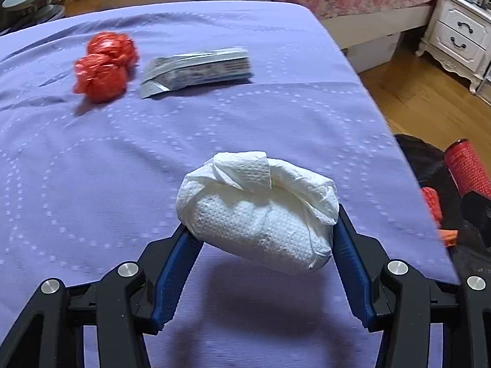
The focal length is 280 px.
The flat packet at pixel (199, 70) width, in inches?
Just about 1 in.
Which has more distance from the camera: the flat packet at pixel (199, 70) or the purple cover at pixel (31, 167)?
My answer is the flat packet.
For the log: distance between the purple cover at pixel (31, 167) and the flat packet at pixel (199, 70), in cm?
That's roughly 16 cm.
